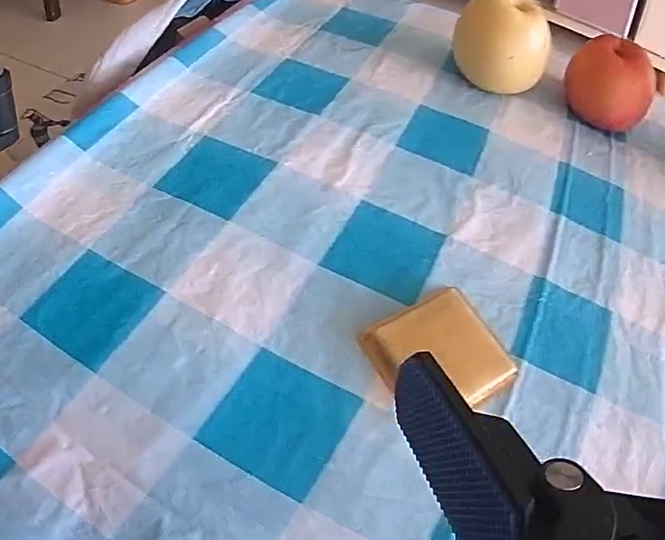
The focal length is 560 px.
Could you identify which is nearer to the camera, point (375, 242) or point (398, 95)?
point (375, 242)

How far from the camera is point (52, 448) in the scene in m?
0.21

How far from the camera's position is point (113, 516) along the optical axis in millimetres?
202

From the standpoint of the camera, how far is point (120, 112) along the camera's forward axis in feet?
1.15

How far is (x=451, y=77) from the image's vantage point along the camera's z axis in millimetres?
421

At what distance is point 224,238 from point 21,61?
3.973 ft

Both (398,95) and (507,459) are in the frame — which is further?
(398,95)

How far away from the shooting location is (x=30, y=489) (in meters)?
0.20

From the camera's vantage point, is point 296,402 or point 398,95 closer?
point 296,402

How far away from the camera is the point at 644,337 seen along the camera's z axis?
0.943 feet

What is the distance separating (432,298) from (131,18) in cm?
134.0

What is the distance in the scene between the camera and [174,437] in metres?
0.23

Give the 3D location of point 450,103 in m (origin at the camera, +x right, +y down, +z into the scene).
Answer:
(0.092, -0.120, 0.398)

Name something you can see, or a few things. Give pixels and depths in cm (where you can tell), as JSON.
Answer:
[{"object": "flat yellow packet", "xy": [440, 347]}, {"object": "table", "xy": [186, 300], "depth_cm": 27.1}]

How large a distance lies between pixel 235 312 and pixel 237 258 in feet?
0.11

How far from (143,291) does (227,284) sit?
0.04 m

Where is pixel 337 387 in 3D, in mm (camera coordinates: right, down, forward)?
(3, 54, 254)

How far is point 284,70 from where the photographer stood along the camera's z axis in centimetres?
40.5
